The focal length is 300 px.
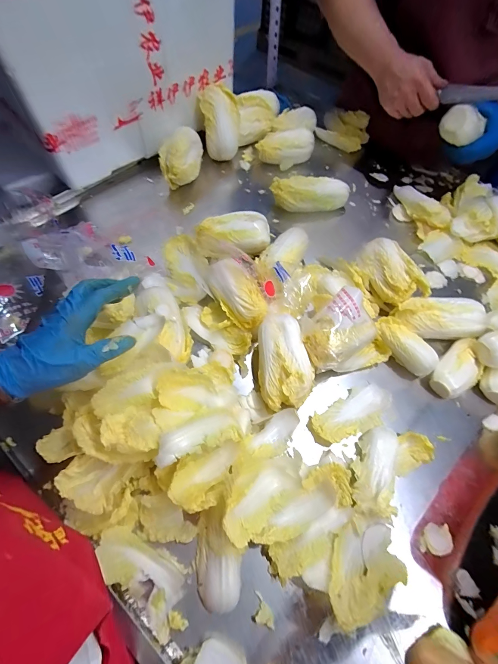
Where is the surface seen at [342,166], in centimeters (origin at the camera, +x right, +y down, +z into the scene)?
(26.1, -46.2, 84.2)

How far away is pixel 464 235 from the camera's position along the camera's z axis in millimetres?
629

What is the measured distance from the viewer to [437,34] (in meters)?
0.567

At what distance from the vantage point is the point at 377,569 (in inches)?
13.98

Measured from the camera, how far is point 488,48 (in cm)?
54.6

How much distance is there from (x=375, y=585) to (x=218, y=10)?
3.082 ft

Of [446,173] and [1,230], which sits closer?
[1,230]

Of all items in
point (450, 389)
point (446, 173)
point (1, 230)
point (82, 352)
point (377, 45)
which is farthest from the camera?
point (446, 173)

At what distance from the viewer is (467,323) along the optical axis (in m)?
0.488

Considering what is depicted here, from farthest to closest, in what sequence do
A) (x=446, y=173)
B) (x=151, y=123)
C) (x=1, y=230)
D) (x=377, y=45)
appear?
1. (x=446, y=173)
2. (x=151, y=123)
3. (x=377, y=45)
4. (x=1, y=230)

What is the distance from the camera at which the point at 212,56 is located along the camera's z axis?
0.629 metres

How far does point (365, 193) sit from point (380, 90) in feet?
0.627

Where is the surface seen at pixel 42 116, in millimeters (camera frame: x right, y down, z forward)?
(-499, -521, 728)

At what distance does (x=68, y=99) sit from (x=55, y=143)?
22.0 centimetres

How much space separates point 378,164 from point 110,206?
681 millimetres

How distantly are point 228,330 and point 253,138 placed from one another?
562 millimetres

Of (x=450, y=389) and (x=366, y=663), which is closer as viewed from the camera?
(x=366, y=663)

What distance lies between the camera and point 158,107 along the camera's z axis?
648mm

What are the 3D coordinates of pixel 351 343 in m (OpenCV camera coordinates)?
(0.150, 0.017, 0.441)

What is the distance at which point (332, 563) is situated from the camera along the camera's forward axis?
13.98 inches

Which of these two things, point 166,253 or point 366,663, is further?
point 166,253

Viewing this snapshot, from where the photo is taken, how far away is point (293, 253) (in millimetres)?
541

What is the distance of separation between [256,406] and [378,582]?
0.247 meters
